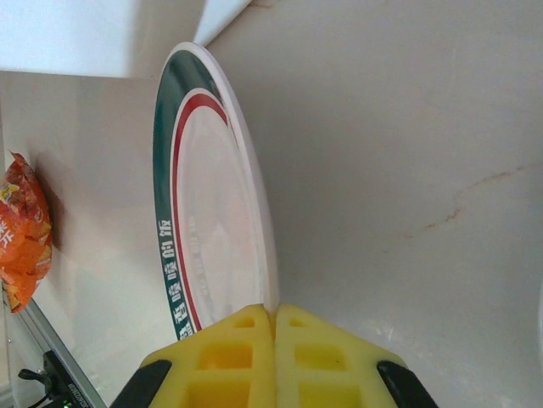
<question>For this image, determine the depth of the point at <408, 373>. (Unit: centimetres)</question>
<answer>6.0 cm</answer>
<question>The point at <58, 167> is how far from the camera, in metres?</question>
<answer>0.352 m</answer>
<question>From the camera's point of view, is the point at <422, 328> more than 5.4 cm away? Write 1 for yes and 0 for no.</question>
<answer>1</answer>
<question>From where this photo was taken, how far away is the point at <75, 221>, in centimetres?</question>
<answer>34.2 cm</answer>
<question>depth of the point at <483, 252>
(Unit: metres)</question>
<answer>0.117 m</answer>
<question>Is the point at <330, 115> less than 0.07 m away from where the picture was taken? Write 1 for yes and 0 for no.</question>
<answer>0</answer>
